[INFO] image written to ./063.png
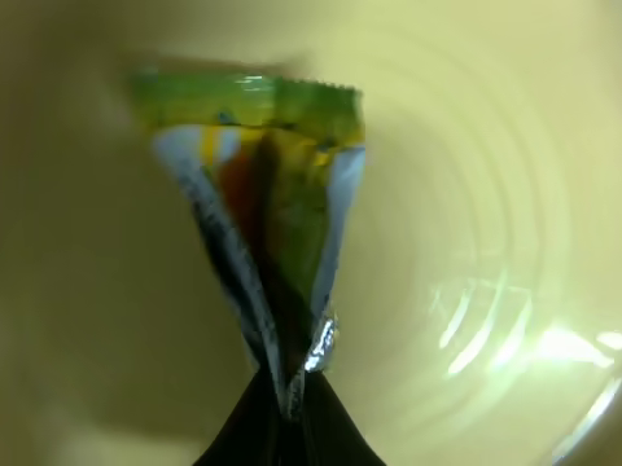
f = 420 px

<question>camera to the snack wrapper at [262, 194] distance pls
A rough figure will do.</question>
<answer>That's 9 centimeters.</answer>
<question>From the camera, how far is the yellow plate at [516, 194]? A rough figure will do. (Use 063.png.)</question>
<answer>That's 10 centimeters.</answer>
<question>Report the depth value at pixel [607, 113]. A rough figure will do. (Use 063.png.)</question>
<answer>Estimated at 9 centimeters.</answer>
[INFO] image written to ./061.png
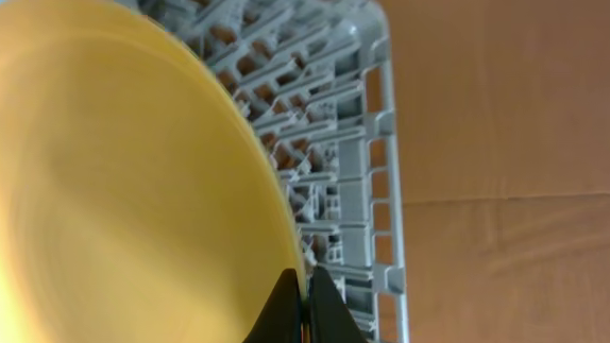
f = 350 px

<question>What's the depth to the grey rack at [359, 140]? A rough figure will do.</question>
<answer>Somewhere near 44 centimeters.</answer>
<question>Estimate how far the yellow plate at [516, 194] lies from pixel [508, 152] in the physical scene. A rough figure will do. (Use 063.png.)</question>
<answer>About 1 centimeter, straight-line.</answer>
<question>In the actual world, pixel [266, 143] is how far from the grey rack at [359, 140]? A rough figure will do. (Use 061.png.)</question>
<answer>Around 12 centimeters.</answer>
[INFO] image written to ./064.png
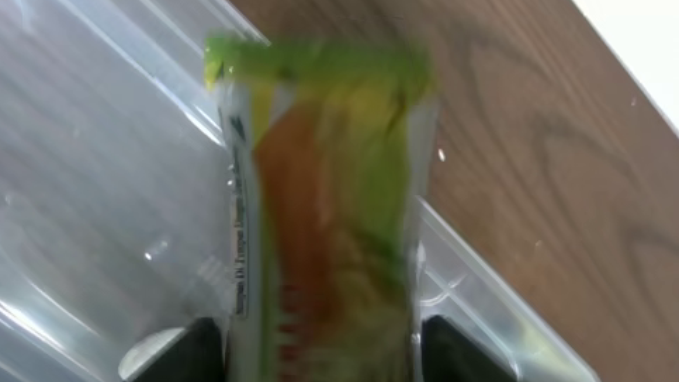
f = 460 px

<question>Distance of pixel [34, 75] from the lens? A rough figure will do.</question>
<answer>Maybe 19 centimeters.</answer>
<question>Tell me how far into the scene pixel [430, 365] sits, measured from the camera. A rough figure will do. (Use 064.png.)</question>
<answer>Depth: 9 centimeters.</answer>
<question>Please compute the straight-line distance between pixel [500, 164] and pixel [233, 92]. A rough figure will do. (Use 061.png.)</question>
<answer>Around 36 centimeters, point to point.</answer>
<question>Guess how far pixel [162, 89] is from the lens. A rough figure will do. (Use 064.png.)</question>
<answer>Looks like 21 centimeters.</answer>
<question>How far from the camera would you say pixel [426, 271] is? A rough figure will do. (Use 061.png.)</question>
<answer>The depth is 54 centimeters.</answer>
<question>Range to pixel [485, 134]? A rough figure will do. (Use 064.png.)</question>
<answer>About 29 centimeters.</answer>
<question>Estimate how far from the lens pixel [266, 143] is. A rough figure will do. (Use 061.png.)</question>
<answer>39 centimeters, roughly.</answer>
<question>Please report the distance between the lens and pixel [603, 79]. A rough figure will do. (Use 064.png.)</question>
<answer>34 centimeters.</answer>
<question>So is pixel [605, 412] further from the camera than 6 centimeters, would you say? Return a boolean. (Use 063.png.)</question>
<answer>true</answer>
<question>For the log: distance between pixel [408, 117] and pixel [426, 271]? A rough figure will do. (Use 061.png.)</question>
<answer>They're about 25 centimeters apart.</answer>
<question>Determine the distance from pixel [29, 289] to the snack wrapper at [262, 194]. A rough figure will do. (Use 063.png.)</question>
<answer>Around 6 centimeters.</answer>
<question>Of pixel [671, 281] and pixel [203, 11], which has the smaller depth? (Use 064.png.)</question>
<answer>Pixel [203, 11] is nearer.</answer>
